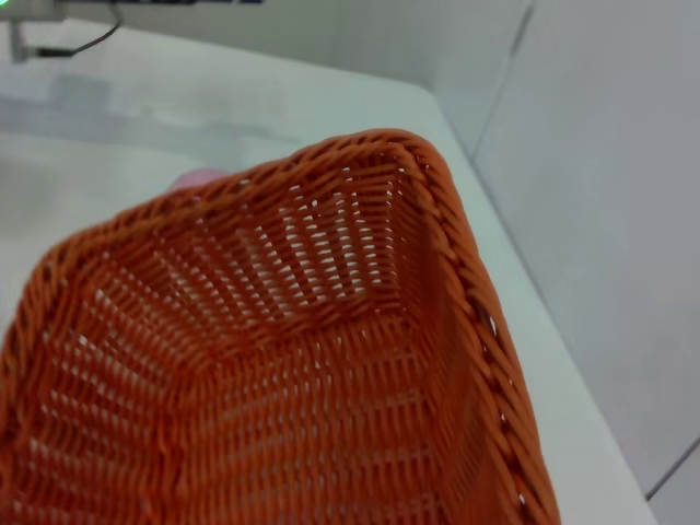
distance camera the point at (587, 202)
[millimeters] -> 470 mm.
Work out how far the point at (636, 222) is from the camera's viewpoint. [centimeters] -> 42.1 cm.
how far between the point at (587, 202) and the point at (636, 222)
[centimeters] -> 5.3 cm.
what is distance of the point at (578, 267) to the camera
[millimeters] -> 481 mm.
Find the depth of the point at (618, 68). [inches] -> 17.2 in.
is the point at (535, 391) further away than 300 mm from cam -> Yep.
